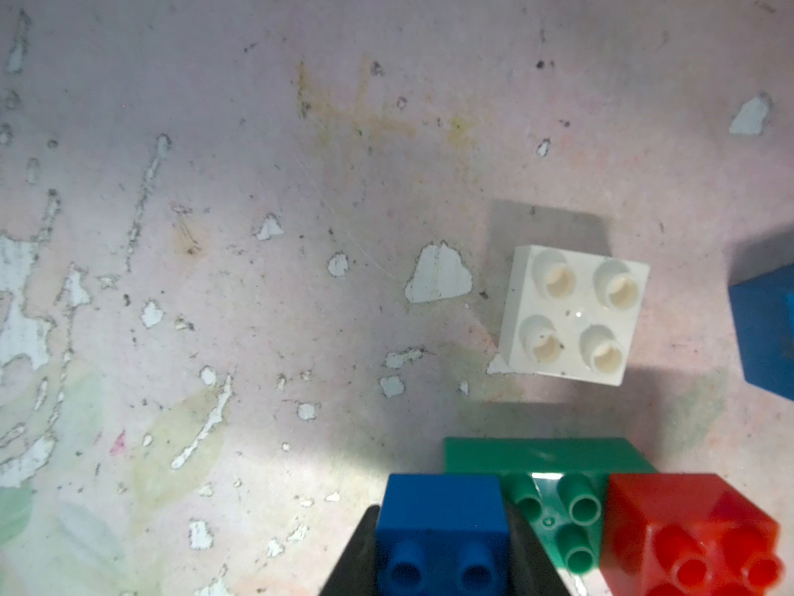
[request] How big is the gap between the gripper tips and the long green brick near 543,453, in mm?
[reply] Roughly 33 millimetres.
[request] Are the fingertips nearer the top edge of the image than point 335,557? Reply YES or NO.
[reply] YES.
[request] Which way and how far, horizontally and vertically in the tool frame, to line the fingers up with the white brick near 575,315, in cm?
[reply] Move 3.3 centimetres to the right and 5.1 centimetres up.
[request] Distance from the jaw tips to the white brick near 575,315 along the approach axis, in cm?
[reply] 1.3 centimetres from the fingertips.
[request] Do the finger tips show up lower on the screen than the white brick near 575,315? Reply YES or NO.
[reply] YES.
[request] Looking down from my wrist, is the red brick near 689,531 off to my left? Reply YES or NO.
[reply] NO
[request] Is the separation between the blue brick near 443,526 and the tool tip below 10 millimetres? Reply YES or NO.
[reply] NO
